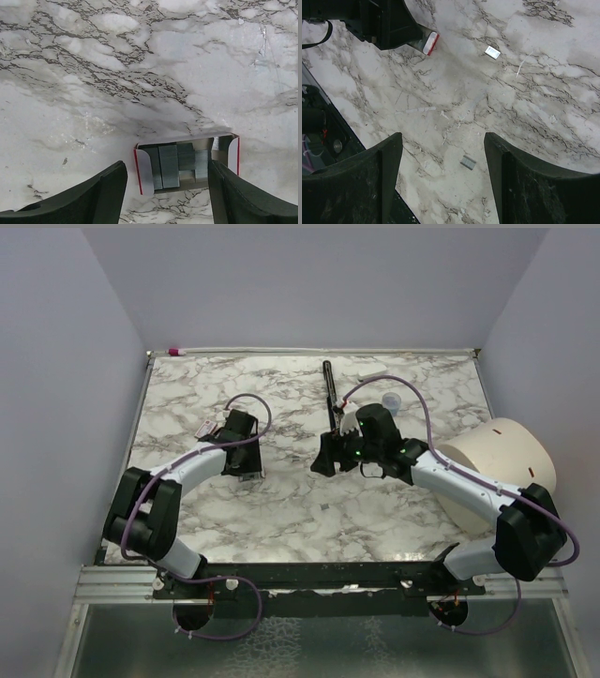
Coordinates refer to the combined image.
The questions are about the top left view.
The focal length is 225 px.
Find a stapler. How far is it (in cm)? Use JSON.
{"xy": [186, 164], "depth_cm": 16.5}
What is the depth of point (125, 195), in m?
0.176
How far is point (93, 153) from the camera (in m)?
0.161
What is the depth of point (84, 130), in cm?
15.4
